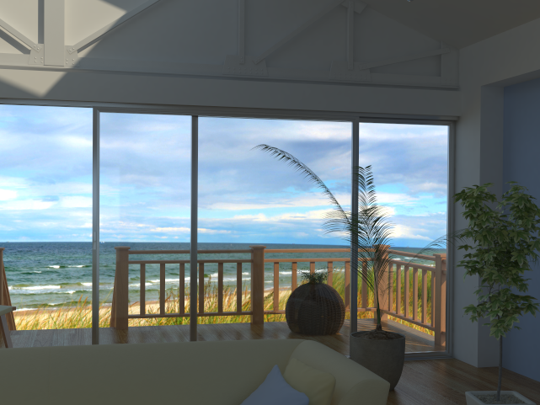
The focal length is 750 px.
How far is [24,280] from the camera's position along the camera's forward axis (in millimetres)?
11606

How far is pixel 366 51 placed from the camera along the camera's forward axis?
19.7ft

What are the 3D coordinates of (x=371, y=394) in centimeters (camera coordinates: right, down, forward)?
(36, 69, 268)

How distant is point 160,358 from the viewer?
320 cm

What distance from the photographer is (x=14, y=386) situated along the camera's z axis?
9.80 ft

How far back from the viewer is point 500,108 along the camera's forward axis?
5871 mm

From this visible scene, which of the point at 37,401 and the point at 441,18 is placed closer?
the point at 37,401

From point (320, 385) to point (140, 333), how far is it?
3100 millimetres

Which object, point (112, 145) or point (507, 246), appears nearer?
point (507, 246)

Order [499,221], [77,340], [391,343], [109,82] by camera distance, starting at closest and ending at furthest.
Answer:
[499,221]
[391,343]
[109,82]
[77,340]

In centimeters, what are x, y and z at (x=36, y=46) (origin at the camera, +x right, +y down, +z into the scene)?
(-166, -111, 533)

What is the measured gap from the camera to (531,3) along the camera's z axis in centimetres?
494

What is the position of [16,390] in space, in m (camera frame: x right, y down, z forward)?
(-1.02, 0.75, 2.98)

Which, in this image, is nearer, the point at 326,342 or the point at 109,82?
the point at 109,82

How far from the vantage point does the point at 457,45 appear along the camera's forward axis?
240 inches

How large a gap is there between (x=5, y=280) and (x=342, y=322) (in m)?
3.82

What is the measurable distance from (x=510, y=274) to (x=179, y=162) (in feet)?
8.75

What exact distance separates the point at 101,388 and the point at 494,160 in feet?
12.7

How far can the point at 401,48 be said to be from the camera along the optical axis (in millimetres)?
6090

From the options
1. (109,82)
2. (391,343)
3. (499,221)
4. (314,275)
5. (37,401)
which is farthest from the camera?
(314,275)

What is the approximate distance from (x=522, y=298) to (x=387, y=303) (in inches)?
87.4

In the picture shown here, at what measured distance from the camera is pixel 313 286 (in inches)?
232

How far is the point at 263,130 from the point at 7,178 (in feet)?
23.0
